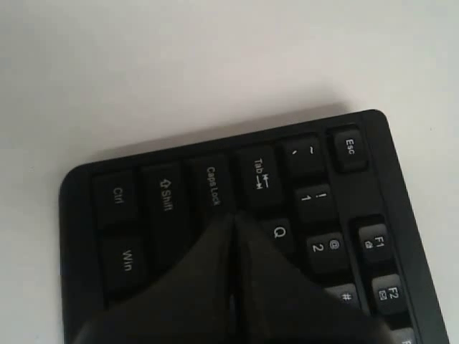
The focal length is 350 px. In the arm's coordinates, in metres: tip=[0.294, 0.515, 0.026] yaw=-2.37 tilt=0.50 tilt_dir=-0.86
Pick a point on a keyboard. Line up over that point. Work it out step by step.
Keyboard: at (320, 183)
Going straight down, the gripper lands at: (227, 246)
Offset right in the image ≈ 0.036 m
Offset up in the image ≈ 0.027 m
Image right, in the arm's axes = (cos(yaw), sin(yaw)) = (cos(-2.37), sin(-2.37)) = (-0.717, -0.697)
Image up, in the arm's axes = (-sin(yaw), cos(yaw)) = (0.697, -0.717)
Move = offset right * image right + offset up * image up = 0.036 * (-0.717, -0.697) + 0.027 * (0.697, -0.717) = (-0.007, -0.044) m
New position = tip + move = (0.294, 0.515) + (-0.007, -0.044) = (0.287, 0.471) m
Distance to move = sqrt((-0.007)^2 + (-0.044)^2) = 0.045 m
Lined up before the move (within 0.02 m)? 0.045 >= 0.02, so no
